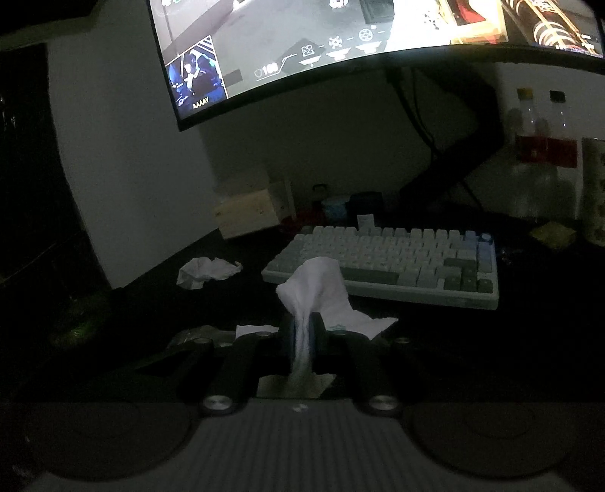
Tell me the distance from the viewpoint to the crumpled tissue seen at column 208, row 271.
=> about 444 millimetres
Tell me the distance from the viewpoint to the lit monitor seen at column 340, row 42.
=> about 239 millimetres
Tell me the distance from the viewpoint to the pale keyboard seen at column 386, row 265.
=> about 333 millimetres
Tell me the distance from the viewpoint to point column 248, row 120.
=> about 645 millimetres
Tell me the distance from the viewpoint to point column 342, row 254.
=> about 378 millimetres
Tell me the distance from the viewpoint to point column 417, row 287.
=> about 290 millimetres
